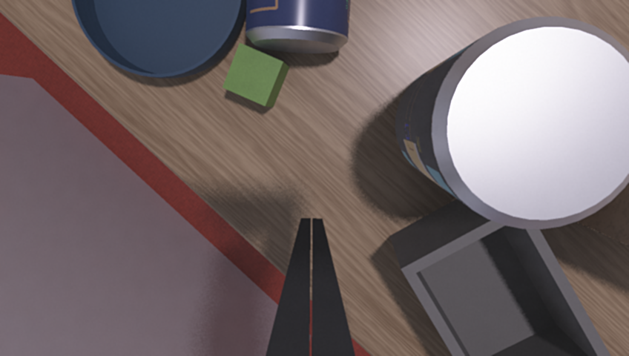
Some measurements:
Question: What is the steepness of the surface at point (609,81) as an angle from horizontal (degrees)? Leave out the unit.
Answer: 0

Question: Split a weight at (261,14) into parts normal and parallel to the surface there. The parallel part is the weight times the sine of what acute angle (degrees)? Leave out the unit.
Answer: 34

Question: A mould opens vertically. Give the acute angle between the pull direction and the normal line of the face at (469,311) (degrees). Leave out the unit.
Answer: 0

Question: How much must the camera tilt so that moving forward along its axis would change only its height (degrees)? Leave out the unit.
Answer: 9

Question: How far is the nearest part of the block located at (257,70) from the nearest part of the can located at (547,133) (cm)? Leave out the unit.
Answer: 6.7

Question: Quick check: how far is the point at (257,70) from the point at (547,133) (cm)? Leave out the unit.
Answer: 14.9

